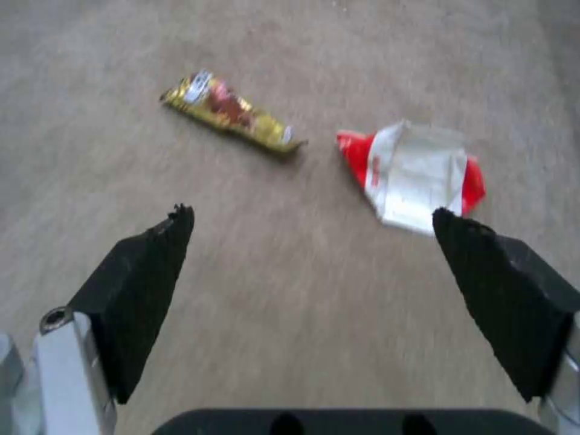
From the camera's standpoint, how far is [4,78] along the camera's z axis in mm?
408

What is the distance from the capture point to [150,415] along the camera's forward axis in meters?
0.20

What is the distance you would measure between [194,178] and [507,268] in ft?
0.99

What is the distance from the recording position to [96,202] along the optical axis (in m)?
0.30

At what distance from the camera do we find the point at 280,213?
1.024 ft

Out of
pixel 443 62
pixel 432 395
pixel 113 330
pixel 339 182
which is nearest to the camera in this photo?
pixel 113 330

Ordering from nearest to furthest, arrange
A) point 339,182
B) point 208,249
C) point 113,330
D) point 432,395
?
1. point 113,330
2. point 432,395
3. point 208,249
4. point 339,182

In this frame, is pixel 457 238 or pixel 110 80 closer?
pixel 457 238

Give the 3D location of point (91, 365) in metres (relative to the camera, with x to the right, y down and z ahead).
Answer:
(-0.047, 0.026, 0.069)

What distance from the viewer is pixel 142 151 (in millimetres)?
349

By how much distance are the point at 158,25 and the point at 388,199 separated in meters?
0.48

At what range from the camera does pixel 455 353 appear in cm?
24.3

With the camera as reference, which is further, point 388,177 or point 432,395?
point 388,177

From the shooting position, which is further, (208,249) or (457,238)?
(208,249)

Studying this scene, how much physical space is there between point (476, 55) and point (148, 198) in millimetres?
597

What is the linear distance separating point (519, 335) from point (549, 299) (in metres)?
0.01

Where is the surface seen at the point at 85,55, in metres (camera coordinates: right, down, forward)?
(-0.323, -0.192, 0.456)

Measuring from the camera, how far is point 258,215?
30.8 centimetres

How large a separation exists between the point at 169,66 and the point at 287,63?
0.19m

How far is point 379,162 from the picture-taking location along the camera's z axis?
30.3 cm

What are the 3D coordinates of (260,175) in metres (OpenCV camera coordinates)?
(-0.036, -0.038, 0.340)

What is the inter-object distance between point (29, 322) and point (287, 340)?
8.15 inches

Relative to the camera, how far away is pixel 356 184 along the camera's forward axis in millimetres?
344
